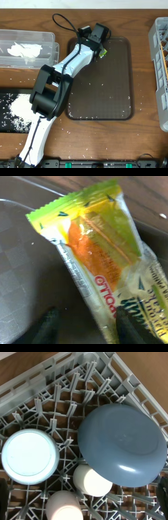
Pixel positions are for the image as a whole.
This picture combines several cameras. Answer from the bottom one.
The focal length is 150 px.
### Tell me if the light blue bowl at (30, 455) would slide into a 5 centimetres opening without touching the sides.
No.

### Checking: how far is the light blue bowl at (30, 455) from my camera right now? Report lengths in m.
The camera is 0.281 metres from the light blue bowl at (30, 455).

